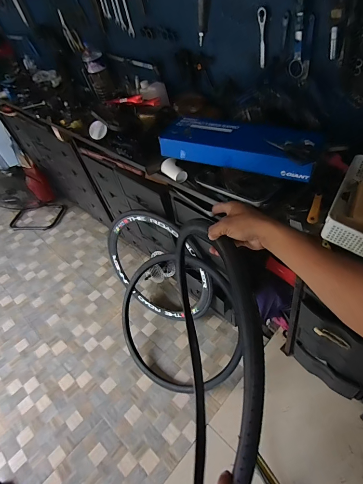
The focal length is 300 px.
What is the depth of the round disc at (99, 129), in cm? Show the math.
Opposite edges: (98, 120), (98, 140)
True size ~ 9.8 cm
Size in pixels = 140 - 120 = 20 px
Depth = focal length * true size / size in pixels = 300 * 9.8 / 20 = 147.0 cm
